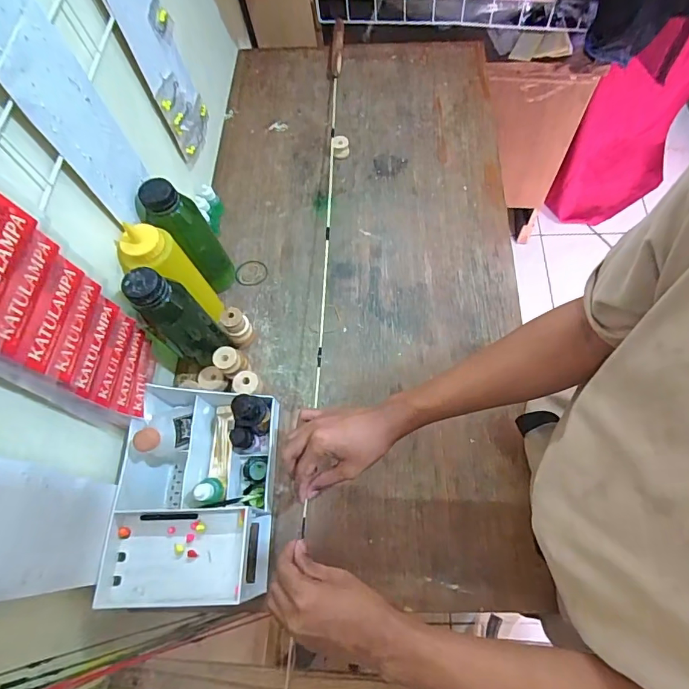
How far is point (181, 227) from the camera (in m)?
0.576
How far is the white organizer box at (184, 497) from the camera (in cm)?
52.4
